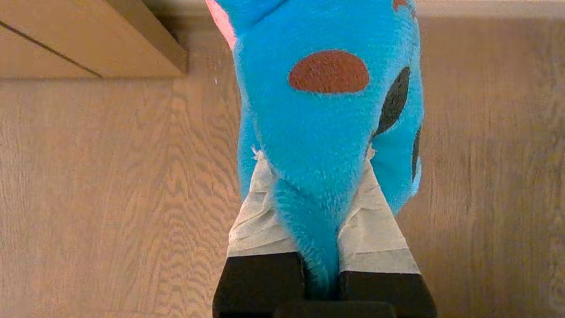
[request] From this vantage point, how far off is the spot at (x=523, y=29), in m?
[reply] About 0.609 m.
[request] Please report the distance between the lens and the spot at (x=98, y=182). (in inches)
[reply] About 24.4 in.
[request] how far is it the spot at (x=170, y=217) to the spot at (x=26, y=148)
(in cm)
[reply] About 30.8 cm.
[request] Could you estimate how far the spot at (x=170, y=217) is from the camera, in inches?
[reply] About 24.0 in.
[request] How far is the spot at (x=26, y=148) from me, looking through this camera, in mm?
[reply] About 633 mm.
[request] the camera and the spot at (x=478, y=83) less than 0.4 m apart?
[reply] Nope.
